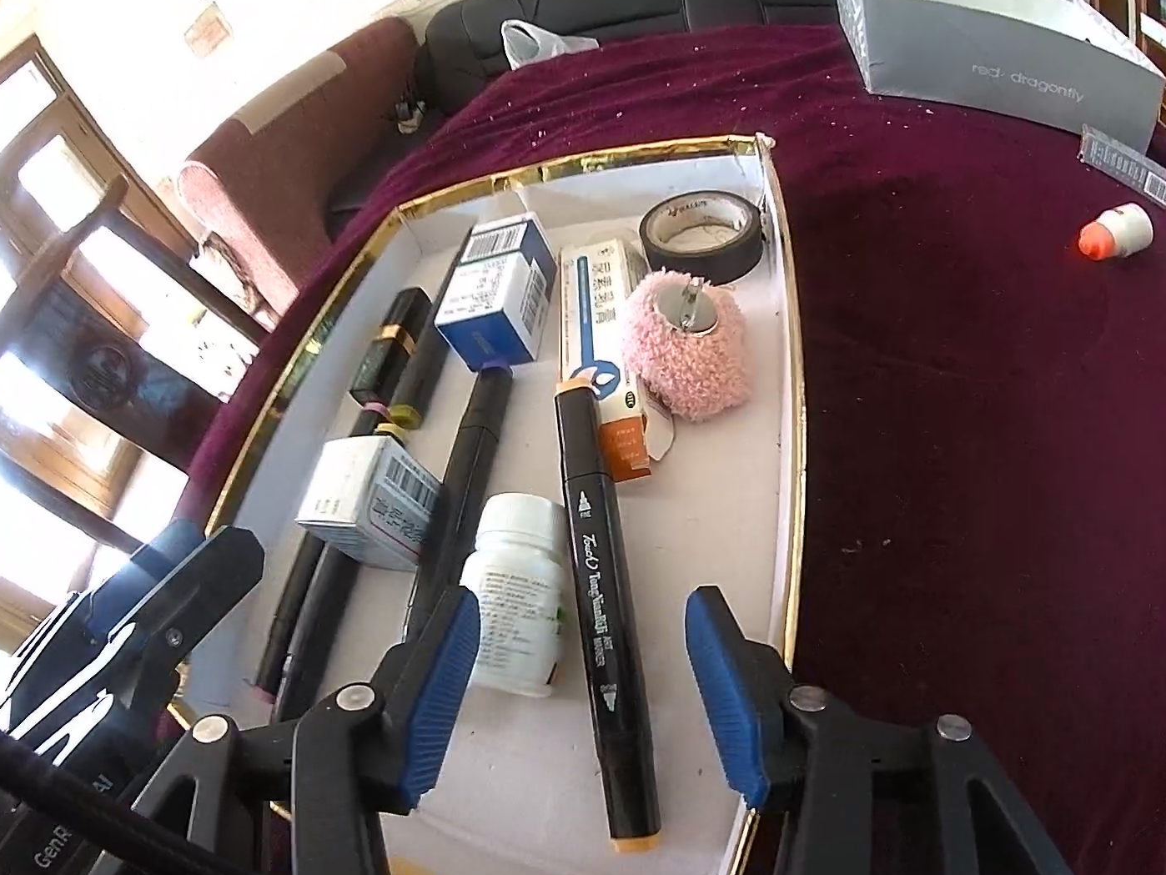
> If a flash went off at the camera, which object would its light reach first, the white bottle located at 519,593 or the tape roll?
The white bottle
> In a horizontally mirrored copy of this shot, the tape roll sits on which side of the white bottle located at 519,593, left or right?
Left
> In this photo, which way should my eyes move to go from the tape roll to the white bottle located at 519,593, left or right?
Left
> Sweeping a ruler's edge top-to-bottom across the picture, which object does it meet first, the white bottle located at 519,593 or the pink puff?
The pink puff
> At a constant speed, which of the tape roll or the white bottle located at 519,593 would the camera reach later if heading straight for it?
The tape roll
